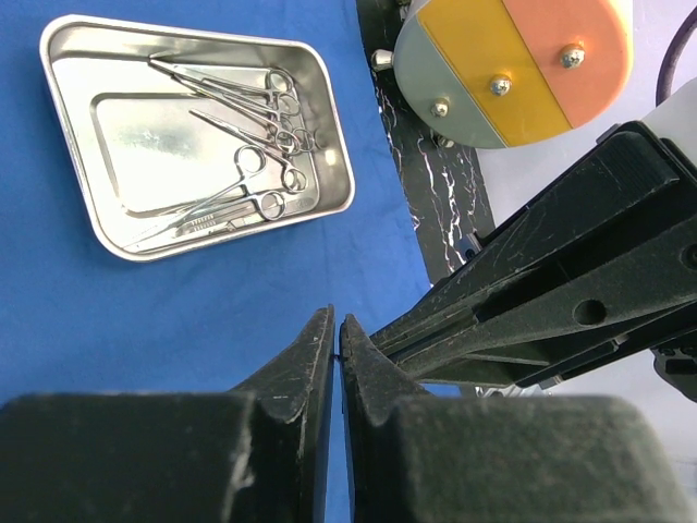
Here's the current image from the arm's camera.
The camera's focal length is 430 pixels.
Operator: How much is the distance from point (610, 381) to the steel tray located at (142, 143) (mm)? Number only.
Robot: 829
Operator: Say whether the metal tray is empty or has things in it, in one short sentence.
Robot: The tray has several metal instruments in it.
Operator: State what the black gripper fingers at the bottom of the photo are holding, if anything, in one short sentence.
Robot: The gripper does not appear to be holding anything.
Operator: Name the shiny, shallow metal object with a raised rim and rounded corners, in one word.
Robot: Tray
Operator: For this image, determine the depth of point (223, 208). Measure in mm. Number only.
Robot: 369
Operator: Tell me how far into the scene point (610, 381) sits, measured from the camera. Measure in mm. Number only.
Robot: 759
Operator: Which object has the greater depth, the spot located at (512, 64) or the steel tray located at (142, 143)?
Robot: spot located at (512, 64)
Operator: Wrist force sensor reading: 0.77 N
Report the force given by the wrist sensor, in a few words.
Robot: 0.77 N
